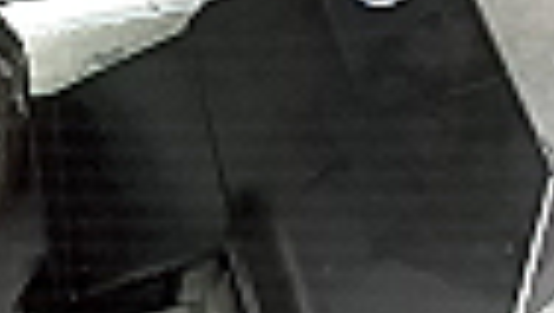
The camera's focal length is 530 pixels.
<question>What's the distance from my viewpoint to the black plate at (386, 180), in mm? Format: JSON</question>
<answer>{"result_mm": 419}</answer>
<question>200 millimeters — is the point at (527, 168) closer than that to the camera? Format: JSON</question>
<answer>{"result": false}</answer>
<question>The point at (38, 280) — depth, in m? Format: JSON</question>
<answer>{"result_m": 0.487}</answer>
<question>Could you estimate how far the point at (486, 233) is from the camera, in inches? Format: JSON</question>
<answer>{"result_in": 15.4}</answer>
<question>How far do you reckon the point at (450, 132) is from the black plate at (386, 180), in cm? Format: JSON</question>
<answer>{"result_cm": 5.8}</answer>
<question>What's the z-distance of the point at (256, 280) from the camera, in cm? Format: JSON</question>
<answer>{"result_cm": 41.1}</answer>
